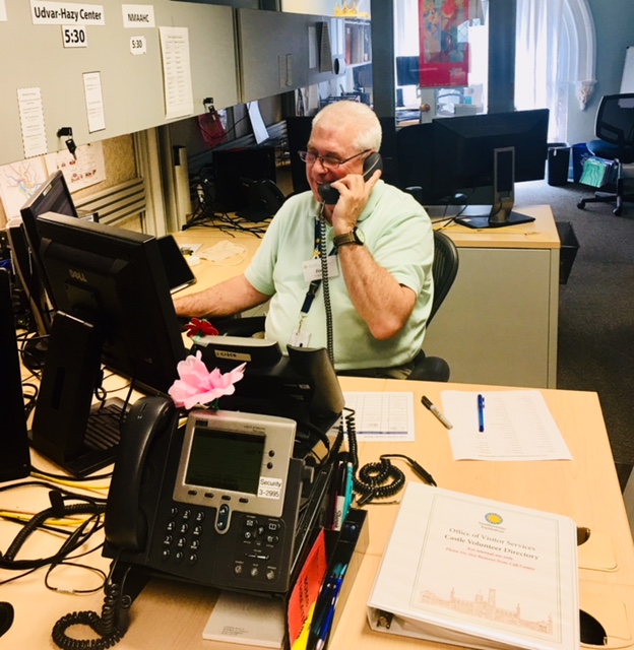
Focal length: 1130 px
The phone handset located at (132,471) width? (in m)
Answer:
0.04
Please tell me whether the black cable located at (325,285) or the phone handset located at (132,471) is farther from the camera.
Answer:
black cable
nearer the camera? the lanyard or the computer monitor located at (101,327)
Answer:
computer monitor
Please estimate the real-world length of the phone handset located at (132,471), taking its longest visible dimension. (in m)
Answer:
0.23
